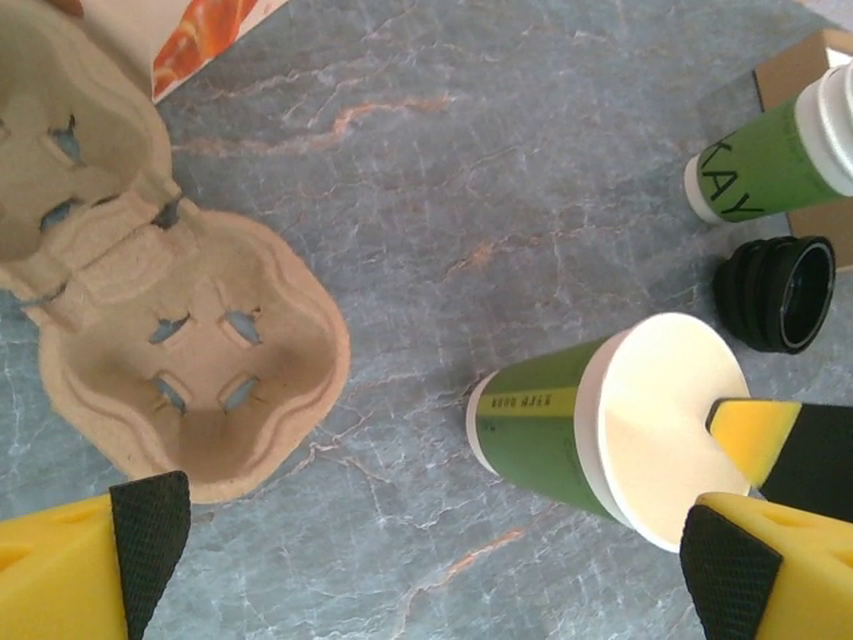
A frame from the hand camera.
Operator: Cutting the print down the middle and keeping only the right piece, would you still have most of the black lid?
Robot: yes
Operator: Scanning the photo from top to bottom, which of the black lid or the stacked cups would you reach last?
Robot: the black lid
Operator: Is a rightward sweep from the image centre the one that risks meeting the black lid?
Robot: yes
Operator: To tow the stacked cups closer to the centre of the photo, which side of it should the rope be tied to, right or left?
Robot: left
